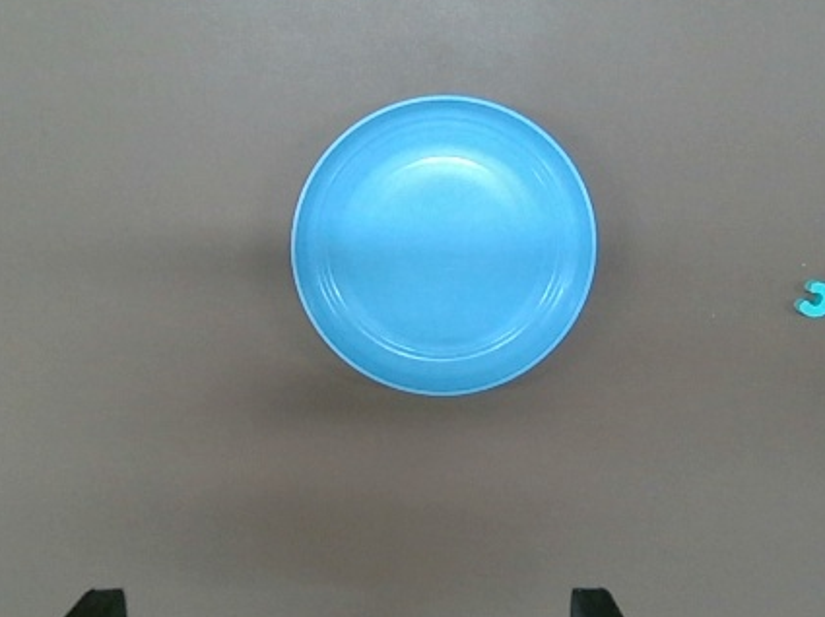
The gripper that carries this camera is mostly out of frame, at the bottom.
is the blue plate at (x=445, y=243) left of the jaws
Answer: no
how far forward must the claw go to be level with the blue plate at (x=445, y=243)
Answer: approx. 35.0 centimetres
